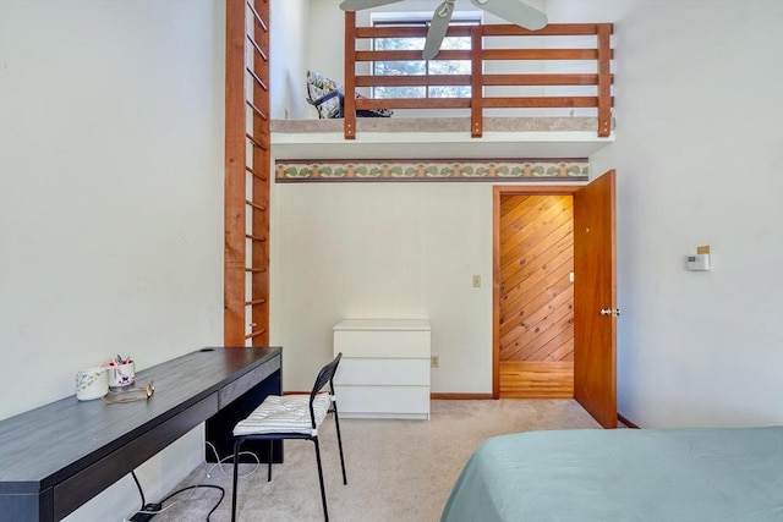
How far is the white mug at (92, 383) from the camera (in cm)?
133.8
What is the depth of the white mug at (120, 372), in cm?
144.0
